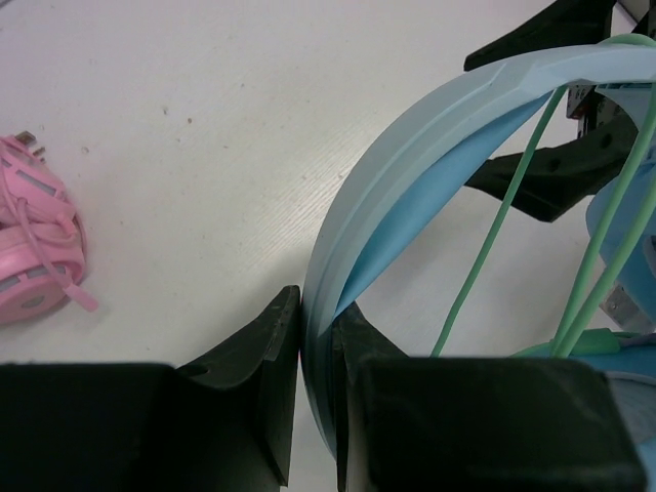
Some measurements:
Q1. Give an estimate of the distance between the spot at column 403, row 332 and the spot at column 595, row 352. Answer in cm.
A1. 25.7

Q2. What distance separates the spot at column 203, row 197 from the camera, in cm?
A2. 42.4

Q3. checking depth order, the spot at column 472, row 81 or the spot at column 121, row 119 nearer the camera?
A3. spot at column 472, row 81

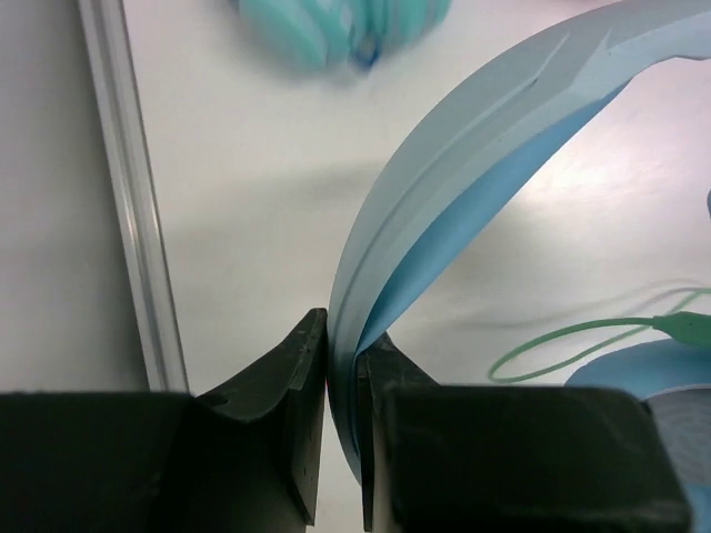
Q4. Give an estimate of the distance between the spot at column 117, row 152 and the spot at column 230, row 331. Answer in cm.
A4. 16.9

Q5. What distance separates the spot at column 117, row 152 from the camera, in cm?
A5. 34.4

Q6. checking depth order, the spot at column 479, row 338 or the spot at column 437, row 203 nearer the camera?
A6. spot at column 437, row 203

